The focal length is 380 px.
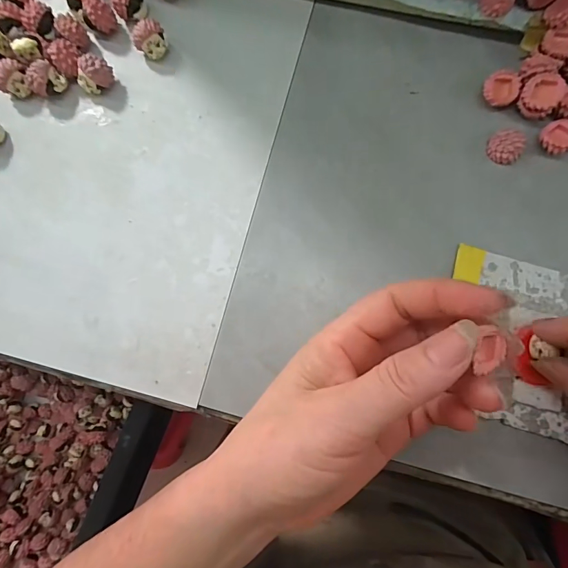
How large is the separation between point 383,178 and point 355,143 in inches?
1.10

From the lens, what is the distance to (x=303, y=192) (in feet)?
0.76

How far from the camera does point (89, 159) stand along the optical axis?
241 mm

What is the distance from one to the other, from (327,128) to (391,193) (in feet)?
0.18

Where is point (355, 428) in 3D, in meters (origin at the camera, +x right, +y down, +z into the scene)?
(0.027, 0.054, 0.144)

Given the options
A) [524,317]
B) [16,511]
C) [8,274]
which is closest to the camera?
[524,317]

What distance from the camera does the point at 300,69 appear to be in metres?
0.24

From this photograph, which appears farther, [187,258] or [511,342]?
[187,258]

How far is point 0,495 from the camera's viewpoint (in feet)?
1.57

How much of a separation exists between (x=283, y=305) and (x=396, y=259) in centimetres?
7.0

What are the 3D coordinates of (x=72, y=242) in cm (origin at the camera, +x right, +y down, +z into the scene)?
(-12.8, -2.5, 23.2)

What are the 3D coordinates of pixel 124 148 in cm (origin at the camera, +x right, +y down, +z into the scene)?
(-10.0, -8.5, 24.1)

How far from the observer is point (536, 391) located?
0.668 ft

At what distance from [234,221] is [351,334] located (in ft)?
0.34

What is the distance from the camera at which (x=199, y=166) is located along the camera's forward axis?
237 mm

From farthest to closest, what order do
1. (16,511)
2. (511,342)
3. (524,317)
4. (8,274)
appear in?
(16,511) → (8,274) → (524,317) → (511,342)

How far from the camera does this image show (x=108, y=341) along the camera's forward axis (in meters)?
0.22

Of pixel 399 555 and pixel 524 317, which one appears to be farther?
pixel 399 555

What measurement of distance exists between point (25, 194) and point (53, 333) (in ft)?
0.29

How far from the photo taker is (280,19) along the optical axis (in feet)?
0.82

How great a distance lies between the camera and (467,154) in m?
0.23

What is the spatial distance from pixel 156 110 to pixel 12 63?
89 millimetres
